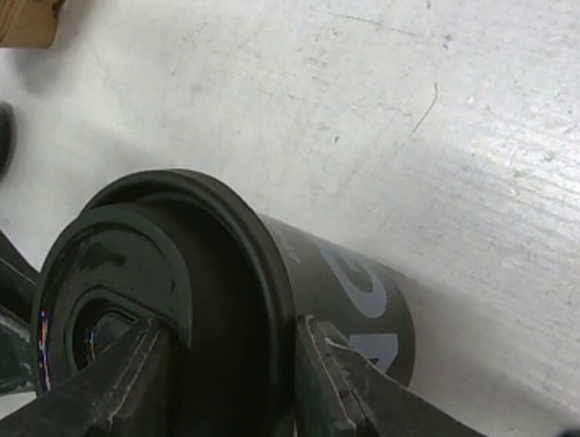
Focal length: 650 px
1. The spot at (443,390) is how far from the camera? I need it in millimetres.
The camera is 213 millimetres from the spot at (443,390).
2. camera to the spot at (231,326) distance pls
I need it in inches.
The spot at (231,326) sits about 5.4 inches away.
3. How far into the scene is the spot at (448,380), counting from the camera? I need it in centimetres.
It's about 21.3 centimetres away.
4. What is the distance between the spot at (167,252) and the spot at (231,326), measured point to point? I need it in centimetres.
I get 2.1 centimetres.
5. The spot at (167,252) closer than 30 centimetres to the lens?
yes
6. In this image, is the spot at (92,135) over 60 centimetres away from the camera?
no
